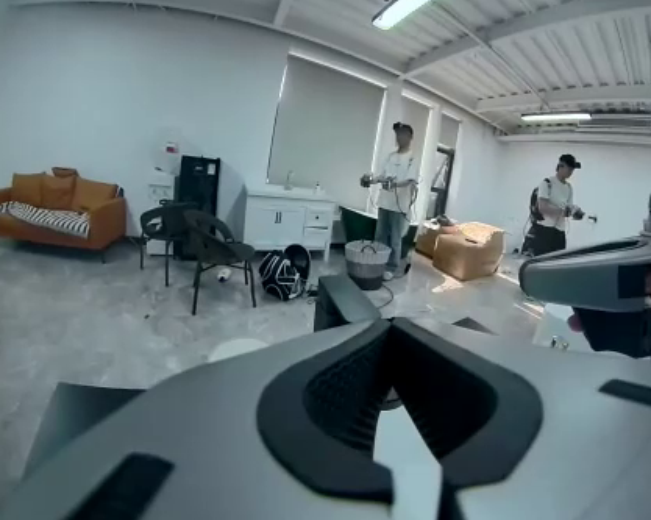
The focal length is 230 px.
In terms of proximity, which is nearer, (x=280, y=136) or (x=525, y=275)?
(x=525, y=275)

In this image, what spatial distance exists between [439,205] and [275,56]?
12.516 ft

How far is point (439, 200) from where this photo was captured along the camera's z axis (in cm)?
416.4

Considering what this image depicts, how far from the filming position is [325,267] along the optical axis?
2.696 meters

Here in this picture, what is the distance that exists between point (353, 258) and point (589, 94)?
12.221ft

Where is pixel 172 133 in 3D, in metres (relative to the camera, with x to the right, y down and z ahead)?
(-1.717, -1.235, 2.188)

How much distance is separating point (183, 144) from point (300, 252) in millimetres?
1753

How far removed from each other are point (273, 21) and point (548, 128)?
4.908 metres

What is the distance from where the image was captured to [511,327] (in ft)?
5.537

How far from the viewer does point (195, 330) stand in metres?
1.519

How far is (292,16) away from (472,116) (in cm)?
366.4

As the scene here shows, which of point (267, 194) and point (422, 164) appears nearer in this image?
point (267, 194)

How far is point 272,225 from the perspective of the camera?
2491 mm

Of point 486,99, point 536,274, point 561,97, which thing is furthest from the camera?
point 486,99

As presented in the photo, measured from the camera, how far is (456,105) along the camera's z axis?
3208 mm

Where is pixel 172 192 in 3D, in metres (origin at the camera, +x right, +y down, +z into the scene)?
(-1.539, -0.582, 2.179)

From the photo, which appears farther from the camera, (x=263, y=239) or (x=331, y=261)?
(x=331, y=261)

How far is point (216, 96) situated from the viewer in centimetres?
217.9

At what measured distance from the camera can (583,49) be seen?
80.9 cm

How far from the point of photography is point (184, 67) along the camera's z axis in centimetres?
193.1

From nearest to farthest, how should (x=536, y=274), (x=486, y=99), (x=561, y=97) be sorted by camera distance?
(x=536, y=274) < (x=561, y=97) < (x=486, y=99)

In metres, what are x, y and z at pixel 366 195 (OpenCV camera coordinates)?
(0.582, -0.939, 3.356)

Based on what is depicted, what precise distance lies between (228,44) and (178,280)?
2.497 meters
